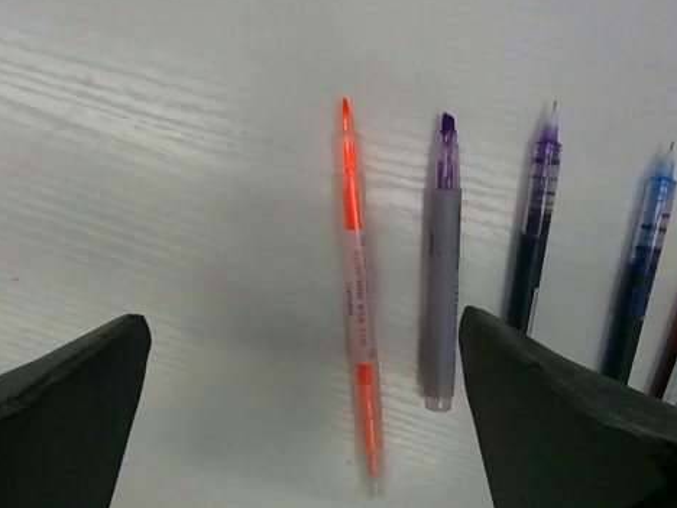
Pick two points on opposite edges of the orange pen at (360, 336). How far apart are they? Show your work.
Physical span ≈ 14.5 cm
Opposite edges: (342, 100), (373, 494)
Span in pixels = √((373 − 342)² + (494 − 100)²) = 395 px
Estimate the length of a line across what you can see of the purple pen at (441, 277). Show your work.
Physical span ≈ 10.6 cm
Opposite edges: (436, 410), (449, 115)
Span in pixels = √((449 − 436)² + (410 − 115)²) = 295 px
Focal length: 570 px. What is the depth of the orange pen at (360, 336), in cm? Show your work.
Distance from the camera = focal length × physical span ÷ span in pixels = 570 × 14.5 ÷ 395 = 20.9 cm
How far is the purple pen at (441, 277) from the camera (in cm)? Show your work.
Distance from the camera = focal length × physical span ÷ span in pixels = 570 × 10.6 ÷ 295 = 20.5 cm
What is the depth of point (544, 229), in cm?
20.0
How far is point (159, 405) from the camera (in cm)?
20.6
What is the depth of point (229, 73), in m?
0.192
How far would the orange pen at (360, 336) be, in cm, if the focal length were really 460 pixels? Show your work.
Distance from the camera = focal length × physical span ÷ span in pixels = 460 × 14.5 ÷ 395 = 16.9 cm
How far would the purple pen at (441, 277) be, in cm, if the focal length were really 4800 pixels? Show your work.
Distance from the camera = focal length × physical span ÷ span in pixels = 4800 × 10.6 ÷ 295 = 172.5 cm
